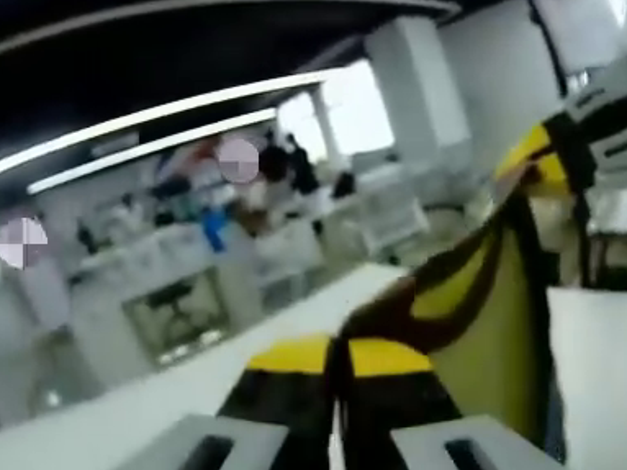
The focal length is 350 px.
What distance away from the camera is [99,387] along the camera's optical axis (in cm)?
228.5

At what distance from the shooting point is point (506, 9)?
3.49 m

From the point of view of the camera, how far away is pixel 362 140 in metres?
5.47

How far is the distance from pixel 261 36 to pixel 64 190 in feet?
13.90

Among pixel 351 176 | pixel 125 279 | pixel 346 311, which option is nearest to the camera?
pixel 346 311

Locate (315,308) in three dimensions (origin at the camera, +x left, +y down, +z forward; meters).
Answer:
(-0.004, 0.257, 1.197)

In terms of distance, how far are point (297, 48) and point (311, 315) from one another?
417.1 centimetres

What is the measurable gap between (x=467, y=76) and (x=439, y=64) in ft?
2.08

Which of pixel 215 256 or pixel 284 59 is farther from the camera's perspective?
pixel 284 59

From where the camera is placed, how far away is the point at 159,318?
10.003 feet

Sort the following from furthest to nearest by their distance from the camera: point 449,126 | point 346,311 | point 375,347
1. point 449,126
2. point 346,311
3. point 375,347

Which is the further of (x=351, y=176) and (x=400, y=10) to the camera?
(x=400, y=10)

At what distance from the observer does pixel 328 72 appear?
5.39 m

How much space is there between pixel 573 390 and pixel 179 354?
3.09 m

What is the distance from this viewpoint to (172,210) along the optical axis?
528.7 centimetres

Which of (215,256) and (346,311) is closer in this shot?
(346,311)

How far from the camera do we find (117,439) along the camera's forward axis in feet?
2.26

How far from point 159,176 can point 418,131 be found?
4282mm

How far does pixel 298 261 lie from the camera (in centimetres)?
266.4

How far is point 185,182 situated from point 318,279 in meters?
3.85

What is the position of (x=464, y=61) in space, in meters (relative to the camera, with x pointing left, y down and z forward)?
(-2.227, -2.524, 4.340)

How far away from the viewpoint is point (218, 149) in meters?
5.72

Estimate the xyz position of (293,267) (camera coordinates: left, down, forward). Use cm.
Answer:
(14.9, 24.8, 263.3)
